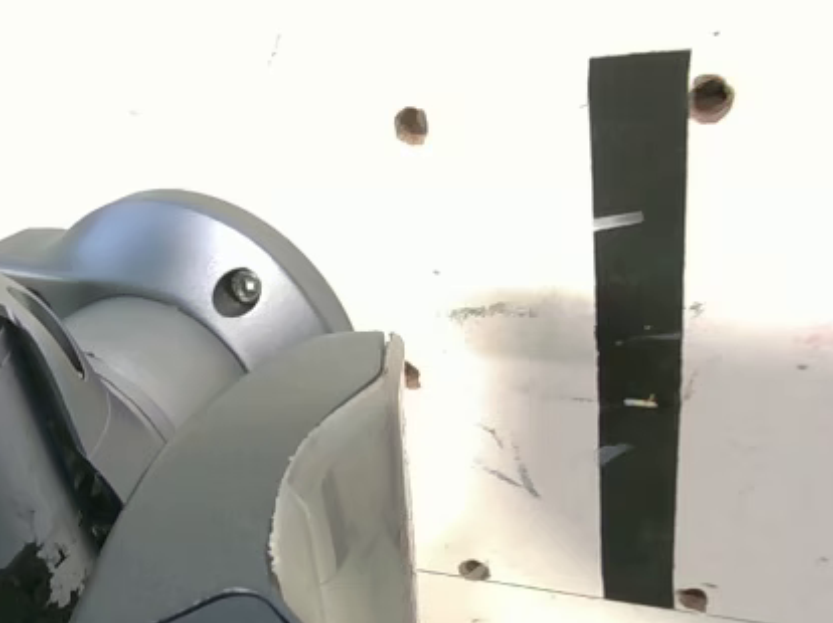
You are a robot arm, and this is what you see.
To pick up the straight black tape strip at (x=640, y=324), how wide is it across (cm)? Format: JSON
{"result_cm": 2.0}
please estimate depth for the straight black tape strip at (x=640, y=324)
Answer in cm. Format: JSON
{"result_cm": 18.9}
